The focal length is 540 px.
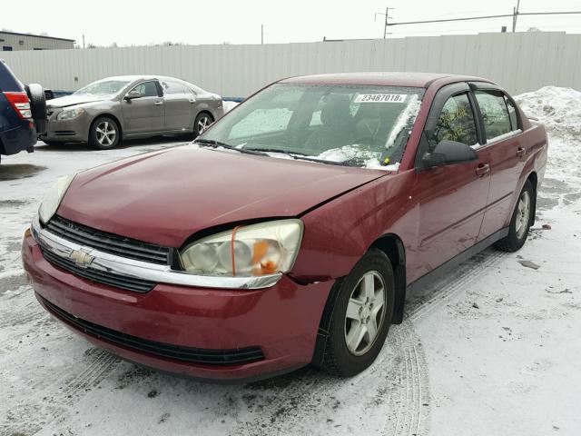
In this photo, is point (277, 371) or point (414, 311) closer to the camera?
point (277, 371)

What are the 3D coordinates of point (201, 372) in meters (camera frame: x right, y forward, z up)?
(-0.37, 2.21, -0.64)

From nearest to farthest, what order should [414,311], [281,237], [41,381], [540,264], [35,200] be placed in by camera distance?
[281,237], [41,381], [414,311], [540,264], [35,200]

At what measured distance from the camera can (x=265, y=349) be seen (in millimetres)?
2234

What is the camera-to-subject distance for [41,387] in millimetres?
2619

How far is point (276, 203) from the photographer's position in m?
2.38

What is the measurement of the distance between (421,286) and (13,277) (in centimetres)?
288

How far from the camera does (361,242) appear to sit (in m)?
2.53

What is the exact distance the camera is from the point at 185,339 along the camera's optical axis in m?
2.15

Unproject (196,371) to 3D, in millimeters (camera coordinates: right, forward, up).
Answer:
(-386, 2215, -632)

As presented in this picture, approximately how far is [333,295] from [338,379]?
1.83ft

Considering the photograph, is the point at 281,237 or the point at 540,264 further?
the point at 540,264

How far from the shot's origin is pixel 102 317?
2.31 metres

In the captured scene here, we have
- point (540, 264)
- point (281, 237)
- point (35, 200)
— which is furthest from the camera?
point (35, 200)

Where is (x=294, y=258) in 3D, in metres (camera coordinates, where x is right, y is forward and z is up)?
(0.02, 2.23, -0.17)

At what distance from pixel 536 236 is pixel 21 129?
6.68 metres

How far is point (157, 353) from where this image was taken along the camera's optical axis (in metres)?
2.27

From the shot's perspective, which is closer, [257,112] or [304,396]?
[304,396]

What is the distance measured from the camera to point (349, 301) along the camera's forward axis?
8.45ft

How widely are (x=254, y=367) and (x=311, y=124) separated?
172 centimetres

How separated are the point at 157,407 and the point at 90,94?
9.57m

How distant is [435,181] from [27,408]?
242 cm

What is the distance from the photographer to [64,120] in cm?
1006
